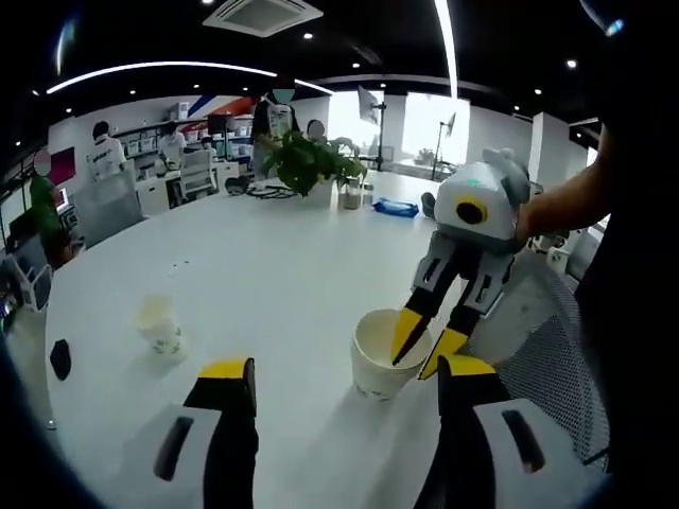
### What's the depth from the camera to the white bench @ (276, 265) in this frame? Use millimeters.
482 mm.

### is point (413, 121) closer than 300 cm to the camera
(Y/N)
N.

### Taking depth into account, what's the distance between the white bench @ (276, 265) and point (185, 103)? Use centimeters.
577.6 cm.

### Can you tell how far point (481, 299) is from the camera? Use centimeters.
15.9 cm.

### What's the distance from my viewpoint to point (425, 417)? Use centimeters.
20.3 cm.

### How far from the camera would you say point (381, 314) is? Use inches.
8.7 in.

